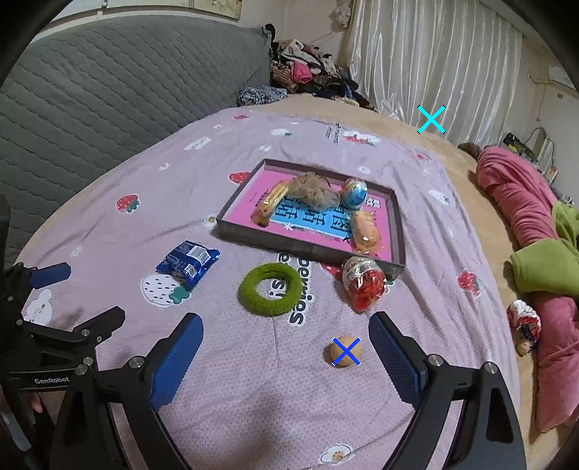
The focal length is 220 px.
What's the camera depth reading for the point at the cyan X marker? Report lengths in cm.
182.9 cm
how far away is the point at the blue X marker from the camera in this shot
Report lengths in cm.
21.1 cm
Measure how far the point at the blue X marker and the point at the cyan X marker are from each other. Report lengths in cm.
282.4 cm
